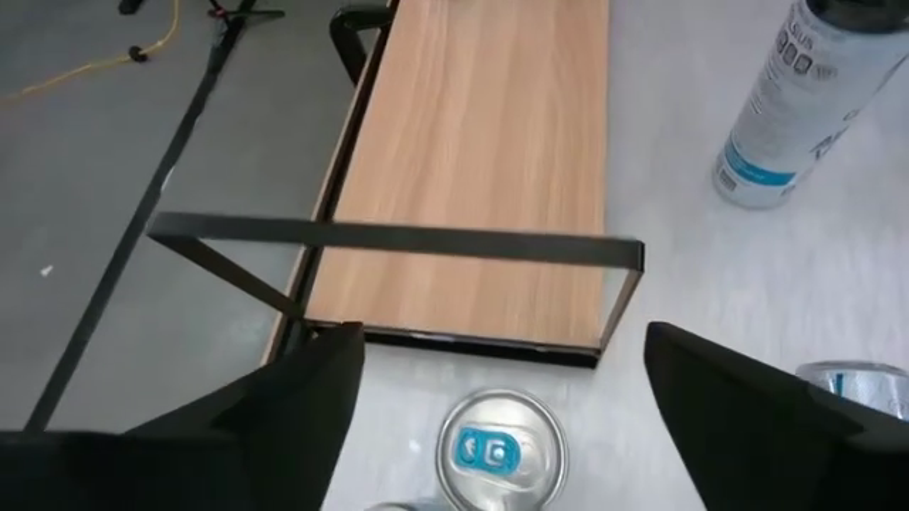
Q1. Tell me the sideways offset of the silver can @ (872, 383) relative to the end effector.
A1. right by 0.198 m

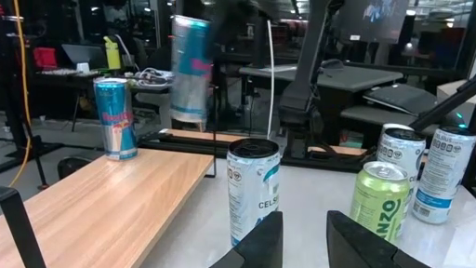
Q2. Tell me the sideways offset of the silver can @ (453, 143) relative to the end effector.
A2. right by 0.248 m

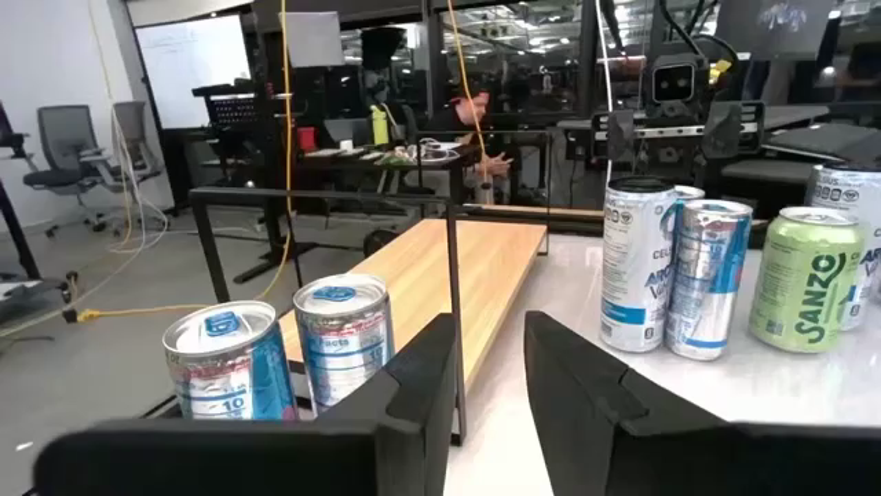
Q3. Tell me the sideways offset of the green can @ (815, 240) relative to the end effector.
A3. right by 0.297 m

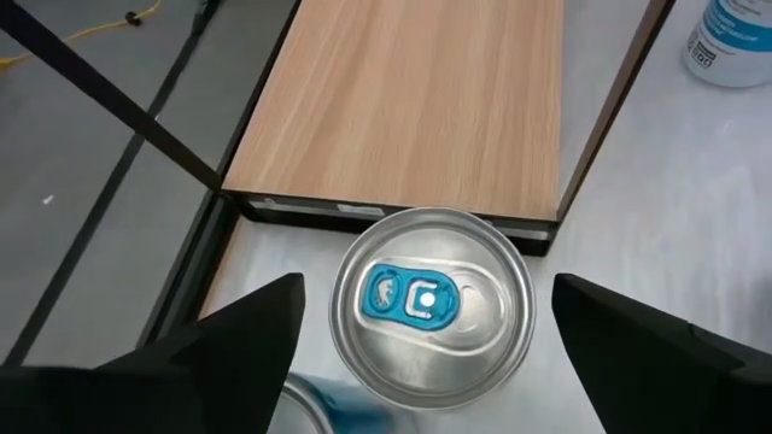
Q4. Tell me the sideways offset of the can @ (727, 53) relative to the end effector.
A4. right by 0.194 m

